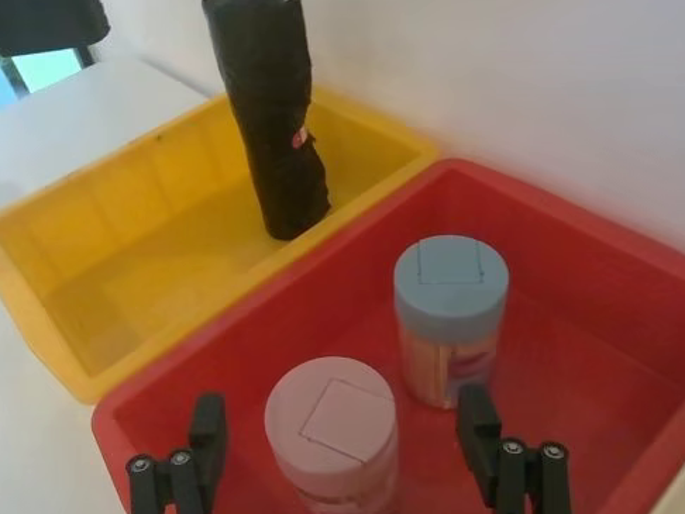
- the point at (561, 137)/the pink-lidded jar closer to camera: the pink-lidded jar
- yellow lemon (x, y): yellow lemon not found
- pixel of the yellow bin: (78, 278)
